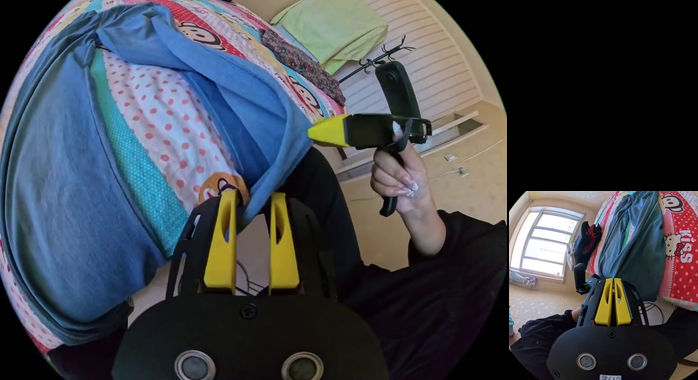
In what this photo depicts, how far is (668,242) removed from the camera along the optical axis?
121 mm

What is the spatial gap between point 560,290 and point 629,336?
6.362 feet

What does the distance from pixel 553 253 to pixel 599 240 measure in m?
1.565

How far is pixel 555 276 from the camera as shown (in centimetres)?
152.7

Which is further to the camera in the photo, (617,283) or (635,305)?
(617,283)

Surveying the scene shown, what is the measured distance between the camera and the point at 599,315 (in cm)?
6.7

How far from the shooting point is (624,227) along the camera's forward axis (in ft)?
0.987

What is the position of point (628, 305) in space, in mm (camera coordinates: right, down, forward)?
(27, 22, 72)

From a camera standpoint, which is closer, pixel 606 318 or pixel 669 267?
pixel 606 318

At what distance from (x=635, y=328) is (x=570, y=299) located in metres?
1.644

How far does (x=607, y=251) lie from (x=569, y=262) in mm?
589

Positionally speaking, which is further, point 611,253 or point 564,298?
point 564,298

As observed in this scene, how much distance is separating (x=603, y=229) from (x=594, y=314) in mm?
775

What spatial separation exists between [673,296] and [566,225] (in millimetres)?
2432

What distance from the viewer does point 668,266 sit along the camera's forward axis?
12.7 cm

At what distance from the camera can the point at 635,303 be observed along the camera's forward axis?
0.235 feet

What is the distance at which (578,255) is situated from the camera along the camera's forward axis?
27.04 inches

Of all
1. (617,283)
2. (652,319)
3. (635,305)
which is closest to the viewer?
(635,305)

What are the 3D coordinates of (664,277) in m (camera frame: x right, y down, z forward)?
(0.168, -0.019, 0.142)

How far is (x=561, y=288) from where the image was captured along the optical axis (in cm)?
160.9

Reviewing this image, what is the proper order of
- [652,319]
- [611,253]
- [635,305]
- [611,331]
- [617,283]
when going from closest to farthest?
[611,331]
[635,305]
[617,283]
[611,253]
[652,319]

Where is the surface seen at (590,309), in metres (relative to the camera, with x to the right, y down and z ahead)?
(-0.014, 0.026, 0.072)

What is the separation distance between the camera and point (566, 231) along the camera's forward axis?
4.621 ft
